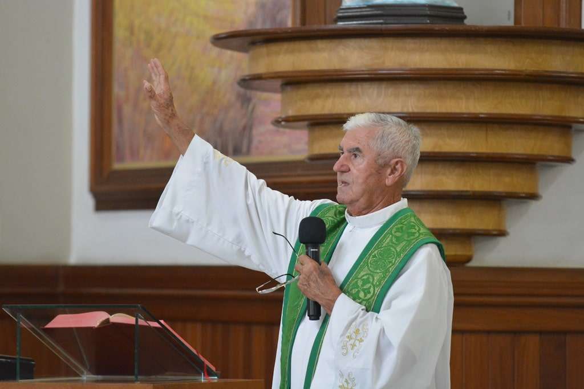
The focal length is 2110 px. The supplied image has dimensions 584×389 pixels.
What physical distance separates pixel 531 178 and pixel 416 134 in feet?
9.03

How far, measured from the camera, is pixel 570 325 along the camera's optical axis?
31.2ft

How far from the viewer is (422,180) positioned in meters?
8.88

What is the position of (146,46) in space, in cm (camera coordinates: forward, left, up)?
(1280, 88, 90)

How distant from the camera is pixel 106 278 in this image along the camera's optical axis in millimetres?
12500

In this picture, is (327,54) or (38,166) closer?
(327,54)

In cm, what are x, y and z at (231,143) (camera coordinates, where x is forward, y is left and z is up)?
(1192, 34, 29)

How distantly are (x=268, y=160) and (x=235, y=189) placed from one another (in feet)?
14.2

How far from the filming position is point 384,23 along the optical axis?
8742mm

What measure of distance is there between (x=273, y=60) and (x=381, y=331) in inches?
126

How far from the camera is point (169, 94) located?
6914 millimetres

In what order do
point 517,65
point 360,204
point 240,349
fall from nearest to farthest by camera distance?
point 360,204 → point 517,65 → point 240,349

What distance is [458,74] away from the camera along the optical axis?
27.5ft

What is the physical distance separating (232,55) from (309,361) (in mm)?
5946

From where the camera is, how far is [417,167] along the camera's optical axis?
8.84 metres

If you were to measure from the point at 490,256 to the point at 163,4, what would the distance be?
12.0ft

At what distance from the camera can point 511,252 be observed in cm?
973

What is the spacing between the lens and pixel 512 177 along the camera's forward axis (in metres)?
9.09

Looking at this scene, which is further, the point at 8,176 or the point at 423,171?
the point at 8,176

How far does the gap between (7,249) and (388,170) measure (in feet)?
20.8

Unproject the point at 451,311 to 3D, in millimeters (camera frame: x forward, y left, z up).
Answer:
(6207, -469, -344)

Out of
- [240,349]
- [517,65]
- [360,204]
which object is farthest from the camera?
[240,349]

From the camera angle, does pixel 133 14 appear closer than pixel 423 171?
No
